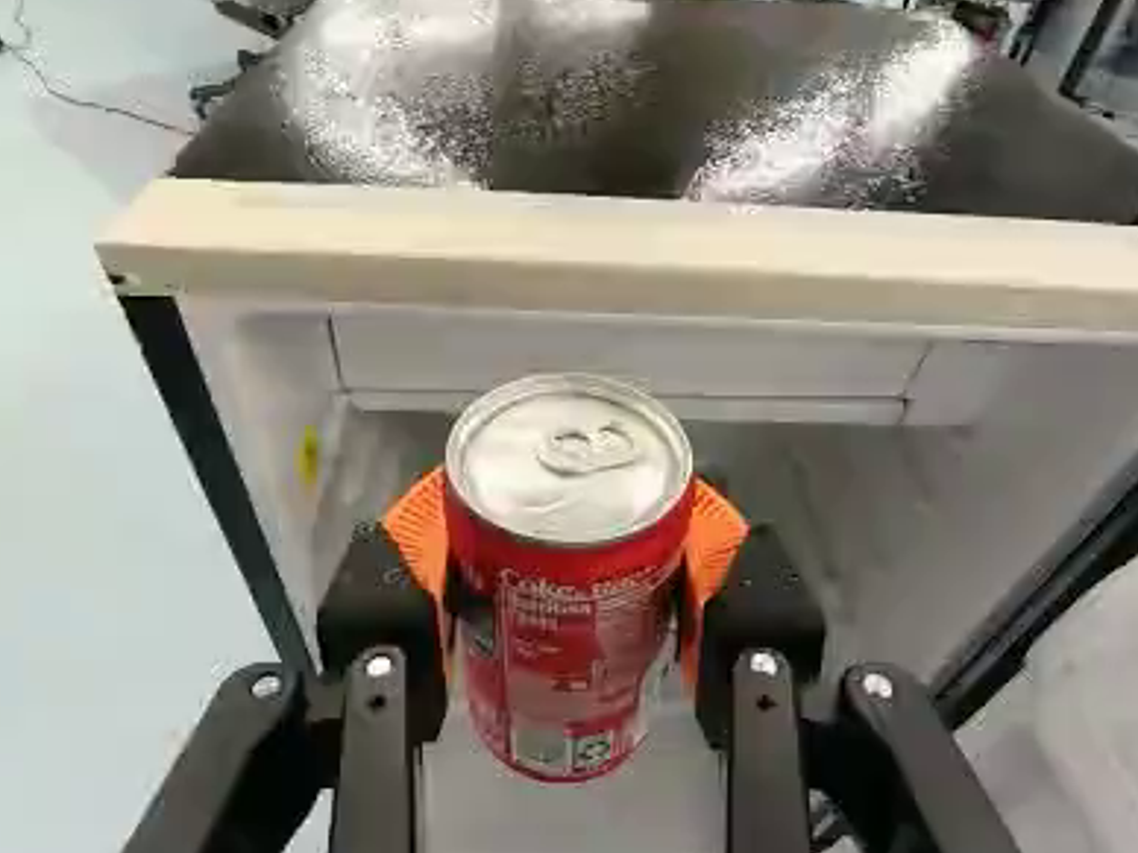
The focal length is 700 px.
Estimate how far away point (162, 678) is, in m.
0.90
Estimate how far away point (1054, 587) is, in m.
0.39
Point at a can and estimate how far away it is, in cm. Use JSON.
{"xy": [570, 470], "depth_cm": 15.6}
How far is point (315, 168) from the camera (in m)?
0.30
